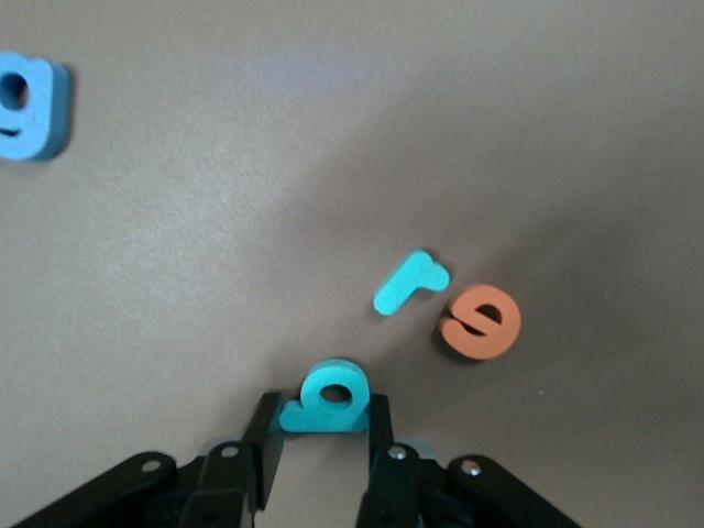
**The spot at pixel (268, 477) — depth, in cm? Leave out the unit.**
13.4

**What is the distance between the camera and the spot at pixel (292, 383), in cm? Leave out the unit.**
16.1

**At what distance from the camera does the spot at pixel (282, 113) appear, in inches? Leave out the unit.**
5.8

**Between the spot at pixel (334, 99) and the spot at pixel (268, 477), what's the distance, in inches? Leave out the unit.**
5.0

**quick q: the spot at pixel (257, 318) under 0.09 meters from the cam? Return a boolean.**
False

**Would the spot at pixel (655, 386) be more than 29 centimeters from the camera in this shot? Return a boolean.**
False

